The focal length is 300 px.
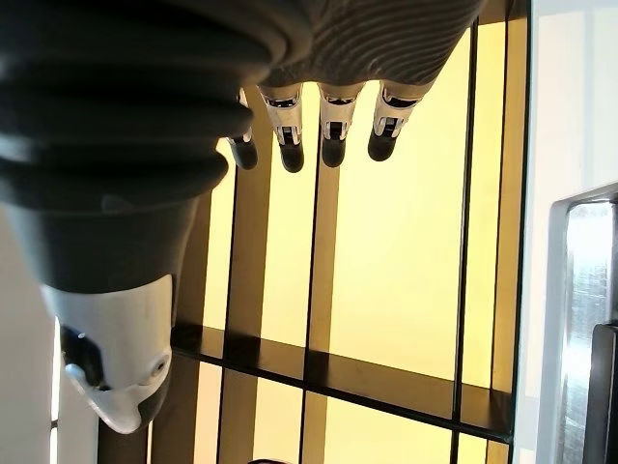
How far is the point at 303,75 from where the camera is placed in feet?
0.300

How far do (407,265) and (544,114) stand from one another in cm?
33.3

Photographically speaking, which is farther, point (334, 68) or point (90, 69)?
point (334, 68)

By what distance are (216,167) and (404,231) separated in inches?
25.10

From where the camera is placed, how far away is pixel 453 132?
0.622 metres

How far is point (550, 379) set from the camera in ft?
1.091

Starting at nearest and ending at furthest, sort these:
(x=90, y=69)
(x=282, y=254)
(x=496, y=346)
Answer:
(x=90, y=69), (x=496, y=346), (x=282, y=254)

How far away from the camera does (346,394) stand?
542 mm

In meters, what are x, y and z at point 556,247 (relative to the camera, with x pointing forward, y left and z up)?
(0.344, -0.295, -0.001)

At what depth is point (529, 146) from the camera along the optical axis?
0.451 metres

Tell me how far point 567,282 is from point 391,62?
1.238 ft

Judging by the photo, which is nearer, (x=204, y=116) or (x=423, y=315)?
(x=204, y=116)

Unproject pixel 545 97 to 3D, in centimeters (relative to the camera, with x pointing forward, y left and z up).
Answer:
(43.8, -36.1, 21.5)

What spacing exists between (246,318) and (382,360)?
1.055 feet

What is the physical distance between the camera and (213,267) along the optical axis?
81.5 cm

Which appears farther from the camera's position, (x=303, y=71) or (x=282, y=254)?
(x=282, y=254)

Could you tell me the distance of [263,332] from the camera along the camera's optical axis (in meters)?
0.754

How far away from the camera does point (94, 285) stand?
2.44 inches

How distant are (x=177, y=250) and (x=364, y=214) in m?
0.648

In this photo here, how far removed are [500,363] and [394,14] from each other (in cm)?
62.4

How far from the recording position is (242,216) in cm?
70.0

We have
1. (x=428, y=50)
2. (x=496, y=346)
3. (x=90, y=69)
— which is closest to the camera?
(x=90, y=69)

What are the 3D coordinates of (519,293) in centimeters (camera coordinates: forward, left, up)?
(43.4, -31.9, -6.6)
